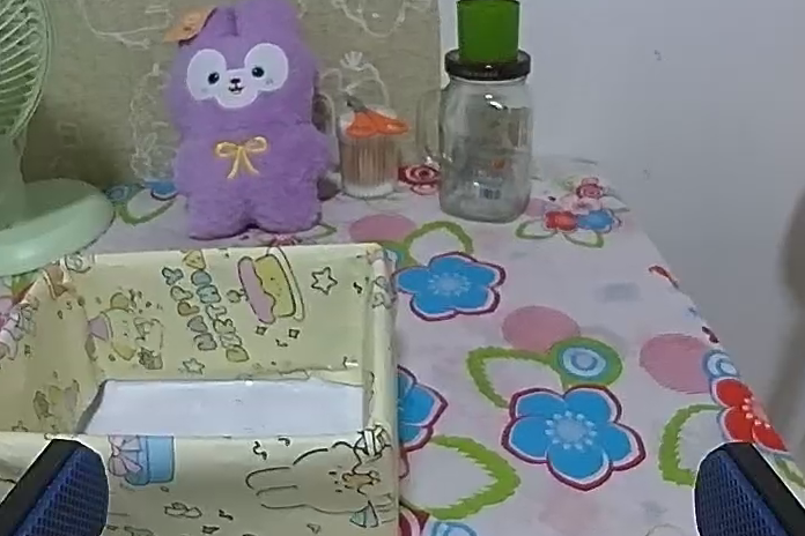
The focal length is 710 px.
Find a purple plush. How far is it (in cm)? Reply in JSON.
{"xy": [253, 155], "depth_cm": 58.3}
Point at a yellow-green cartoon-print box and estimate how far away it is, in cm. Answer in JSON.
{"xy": [196, 510], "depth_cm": 27.2}
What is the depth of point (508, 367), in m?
0.440
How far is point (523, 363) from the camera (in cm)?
44.5
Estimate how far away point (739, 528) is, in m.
0.090
